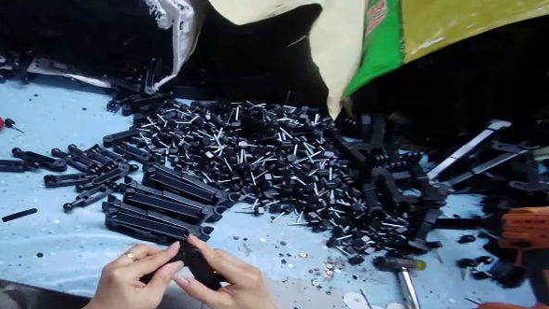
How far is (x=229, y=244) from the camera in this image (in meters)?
0.45

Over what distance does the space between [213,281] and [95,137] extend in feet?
1.32

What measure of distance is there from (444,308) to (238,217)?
34.9cm

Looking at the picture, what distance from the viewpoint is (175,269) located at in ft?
0.84

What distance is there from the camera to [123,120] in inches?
22.17

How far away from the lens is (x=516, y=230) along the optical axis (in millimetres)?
517

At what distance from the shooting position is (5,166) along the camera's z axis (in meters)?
0.37

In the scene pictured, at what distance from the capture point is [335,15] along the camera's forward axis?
2.076ft

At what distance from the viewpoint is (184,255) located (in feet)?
0.89

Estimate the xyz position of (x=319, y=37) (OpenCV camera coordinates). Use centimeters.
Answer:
(4.8, -22.3, 60.1)

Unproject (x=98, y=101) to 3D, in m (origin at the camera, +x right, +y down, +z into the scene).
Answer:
(-0.335, -0.158, 0.576)

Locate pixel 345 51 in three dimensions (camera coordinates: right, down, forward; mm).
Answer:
(99, -221, 697)

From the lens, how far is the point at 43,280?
275 mm

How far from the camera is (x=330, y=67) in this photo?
2.130ft
